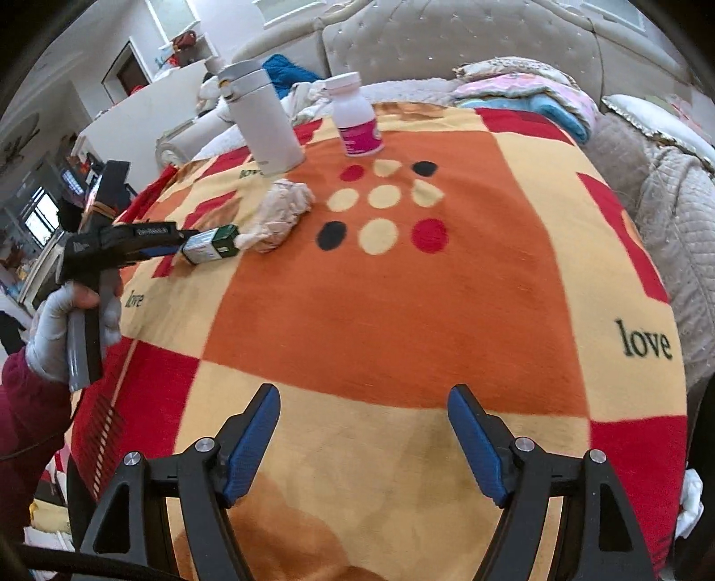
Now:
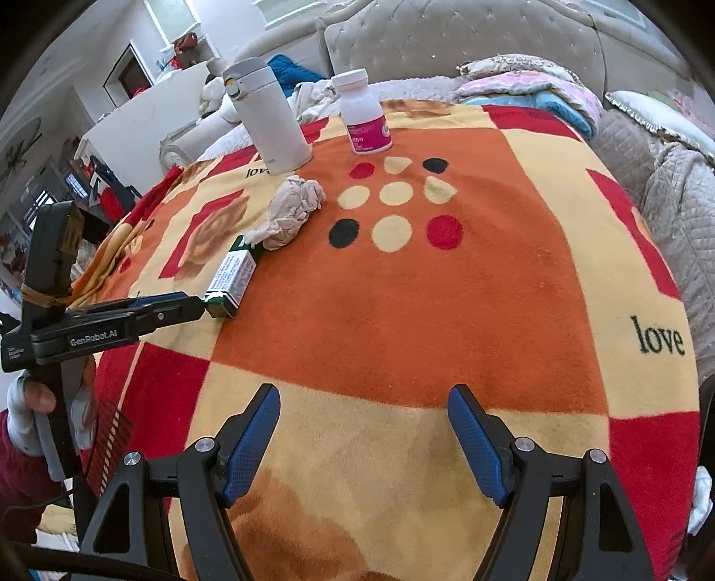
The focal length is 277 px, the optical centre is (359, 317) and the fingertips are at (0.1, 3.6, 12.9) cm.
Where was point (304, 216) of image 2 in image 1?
[293, 219]
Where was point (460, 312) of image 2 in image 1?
[442, 314]
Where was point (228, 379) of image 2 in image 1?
[218, 378]
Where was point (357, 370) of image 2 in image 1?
[345, 370]
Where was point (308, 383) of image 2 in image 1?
[297, 382]
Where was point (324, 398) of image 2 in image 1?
[313, 397]
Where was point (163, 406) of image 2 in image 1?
[155, 403]
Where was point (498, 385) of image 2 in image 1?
[480, 386]
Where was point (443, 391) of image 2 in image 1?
[428, 391]
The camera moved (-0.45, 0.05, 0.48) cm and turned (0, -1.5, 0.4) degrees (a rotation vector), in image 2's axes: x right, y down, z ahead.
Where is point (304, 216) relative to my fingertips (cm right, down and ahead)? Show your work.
In image 1: (293, 219)
Lens distortion: small
With the camera's turn undone = (293, 219) rotated by (0, 1.5, -0.4) degrees = (300, 220)
Disparity in x = 300 - 304 = -4 px, too small to triangulate
Depth by eye ≈ 22.2 cm
Right of the camera ≈ -4.7 cm
Down from the camera ≈ -8.7 cm
From the fingertips = (right, down, depth) - fingertips = (-4.7, -8.7, 22.2) - (0.1, 3.6, 12.9) = (-4.8, -12.3, 9.3) cm
Between the fingers? no
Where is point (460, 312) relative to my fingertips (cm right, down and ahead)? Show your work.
In image 1: (442, 314)
Lens distortion: too large to triangulate
Depth by eye ≈ 14.7 cm
Right of the camera ≈ 5.6 cm
Down from the camera ≈ -0.3 cm
From the fingertips = (right, down, depth) - fingertips = (5.6, -0.3, 14.7) - (0.1, 3.6, 12.9) = (5.5, -3.9, 1.8) cm
Between the fingers? no
